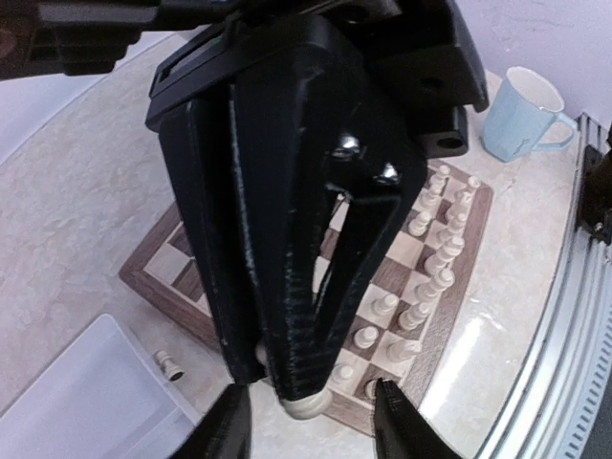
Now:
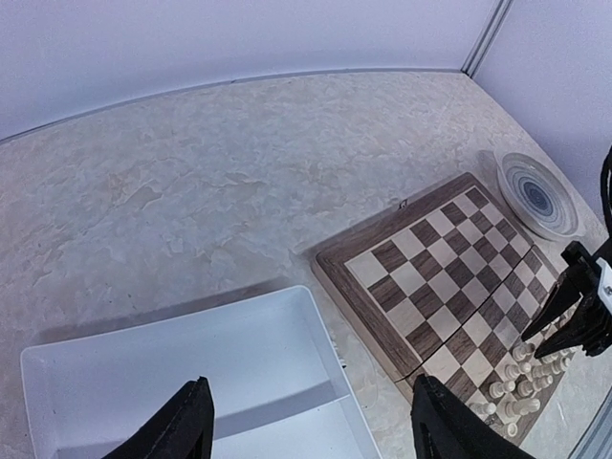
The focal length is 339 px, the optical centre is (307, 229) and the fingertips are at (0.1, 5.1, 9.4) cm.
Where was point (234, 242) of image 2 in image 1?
[64, 291]
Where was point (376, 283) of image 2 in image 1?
[179, 275]
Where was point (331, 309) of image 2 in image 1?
[156, 316]
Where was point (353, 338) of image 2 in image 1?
[185, 338]
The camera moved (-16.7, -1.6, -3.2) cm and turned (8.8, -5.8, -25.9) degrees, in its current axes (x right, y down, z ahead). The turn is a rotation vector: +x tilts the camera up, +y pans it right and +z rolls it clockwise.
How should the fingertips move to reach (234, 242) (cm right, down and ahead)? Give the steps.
In image 1: (64, 291)
Lens distortion: too large to triangulate
Depth by eye ~ 34.4 cm
Right of the camera = (x - centre x) * depth / focal length = (234 - 307) * 34.4 / 339 = -7.4 cm
Down from the camera = (y - centre y) * depth / focal length = (242 - 229) * 34.4 / 339 = 1.3 cm
From the fingertips = (right, down, depth) - fingertips = (-7.4, 1.3, 34.4) - (0.1, 5.1, 9.4) = (-7.5, -3.8, 25.0) cm
Between the fingers? no
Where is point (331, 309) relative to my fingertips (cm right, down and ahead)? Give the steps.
In image 1: (156, 316)
Lens distortion: too large to triangulate
Depth by eye ~ 32.4 cm
Right of the camera ~ 2.4 cm
Down from the camera ~ 7.8 cm
From the fingertips = (right, down, depth) - fingertips = (2.4, 7.8, 32.4) - (0.1, 5.1, 9.4) = (2.3, 2.7, 23.0) cm
Between the fingers? no
